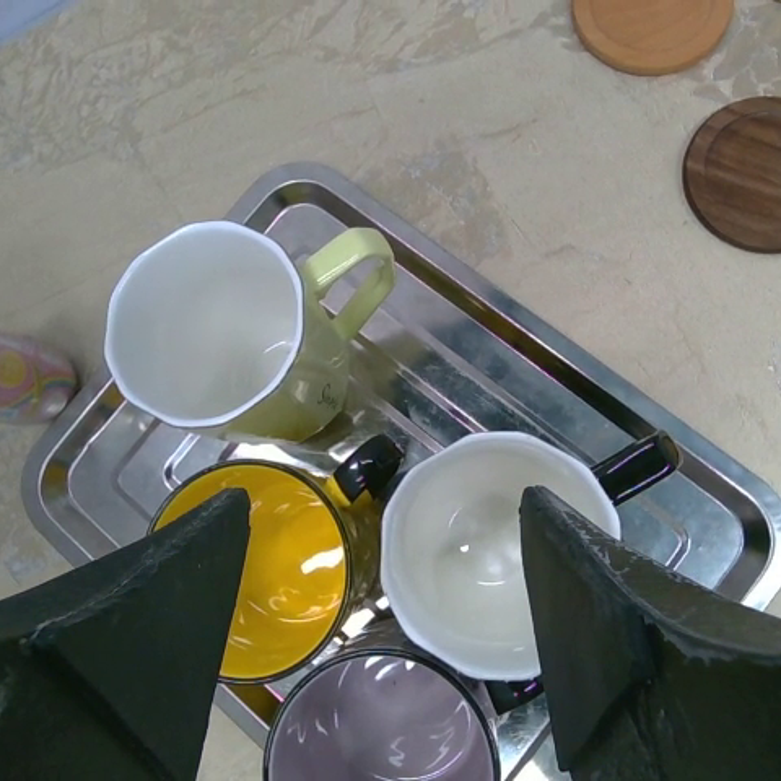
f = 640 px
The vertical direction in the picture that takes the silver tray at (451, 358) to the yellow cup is down.
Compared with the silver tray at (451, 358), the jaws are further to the left in the image.
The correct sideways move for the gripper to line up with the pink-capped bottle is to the left.
